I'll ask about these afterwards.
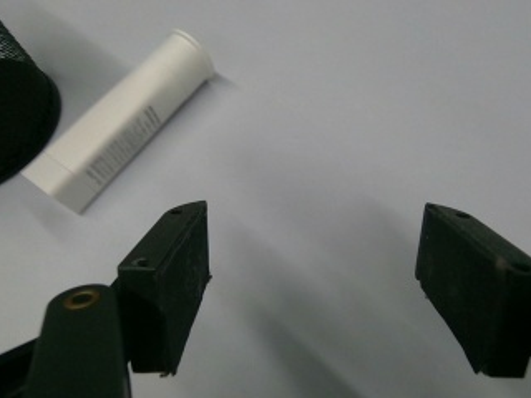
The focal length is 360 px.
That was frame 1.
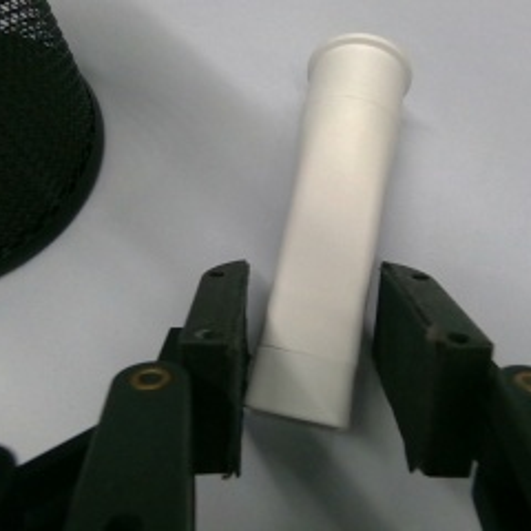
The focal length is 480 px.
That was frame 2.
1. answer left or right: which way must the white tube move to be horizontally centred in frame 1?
right
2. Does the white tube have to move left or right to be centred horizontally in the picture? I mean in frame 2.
left
